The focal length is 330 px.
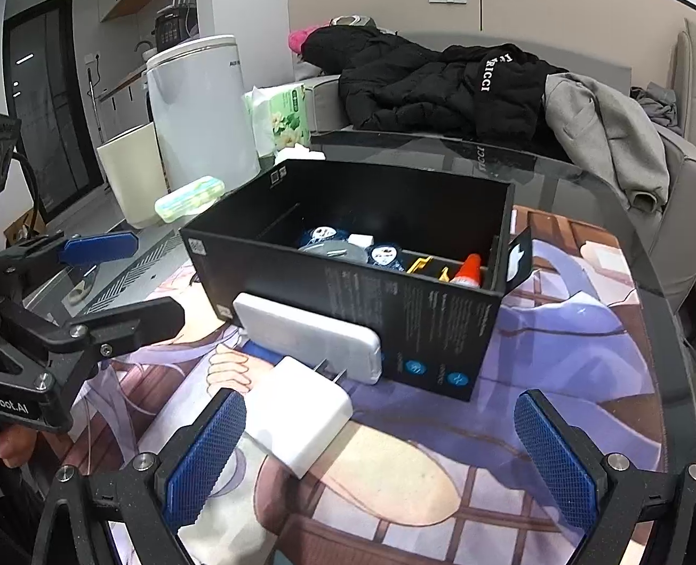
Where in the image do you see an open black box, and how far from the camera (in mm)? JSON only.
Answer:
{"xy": [366, 279], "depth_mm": 132}

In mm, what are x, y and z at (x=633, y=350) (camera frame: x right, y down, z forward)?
(191, 44, 155)

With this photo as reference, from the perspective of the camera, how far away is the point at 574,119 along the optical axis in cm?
57.8

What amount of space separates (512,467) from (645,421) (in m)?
0.094

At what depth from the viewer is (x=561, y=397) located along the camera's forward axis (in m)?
0.143

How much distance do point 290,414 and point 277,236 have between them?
0.160m

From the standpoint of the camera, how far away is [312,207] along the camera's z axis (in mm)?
269

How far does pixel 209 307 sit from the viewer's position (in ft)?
0.761

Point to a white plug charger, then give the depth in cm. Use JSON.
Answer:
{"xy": [296, 423], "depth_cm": 12.9}

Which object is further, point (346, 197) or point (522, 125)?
point (522, 125)

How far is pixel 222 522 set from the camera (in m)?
0.113

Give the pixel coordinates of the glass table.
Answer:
[572,195]

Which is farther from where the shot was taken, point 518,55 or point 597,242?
point 518,55

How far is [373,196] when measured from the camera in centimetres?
23.9

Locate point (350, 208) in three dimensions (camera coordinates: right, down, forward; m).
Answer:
(0.002, -0.059, 0.254)

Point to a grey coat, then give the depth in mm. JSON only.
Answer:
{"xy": [606, 130], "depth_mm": 569}

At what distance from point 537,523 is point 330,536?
9.2cm

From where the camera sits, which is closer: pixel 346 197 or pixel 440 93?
pixel 346 197

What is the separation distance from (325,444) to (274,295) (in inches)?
3.07

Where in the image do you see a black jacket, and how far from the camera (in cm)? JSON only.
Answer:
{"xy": [435, 82], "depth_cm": 78.7}

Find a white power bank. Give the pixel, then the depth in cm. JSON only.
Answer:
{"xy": [307, 340], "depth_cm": 16.6}

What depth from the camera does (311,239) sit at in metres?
0.259

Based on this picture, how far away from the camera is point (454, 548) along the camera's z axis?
3.81 inches
